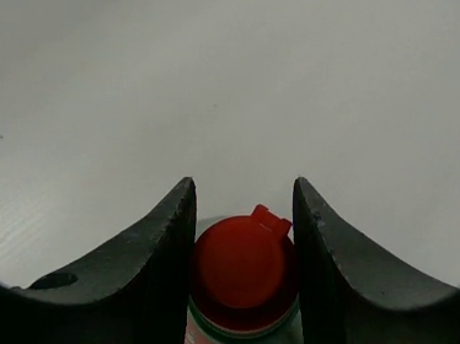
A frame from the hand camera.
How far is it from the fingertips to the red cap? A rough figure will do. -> Around 0.04 m
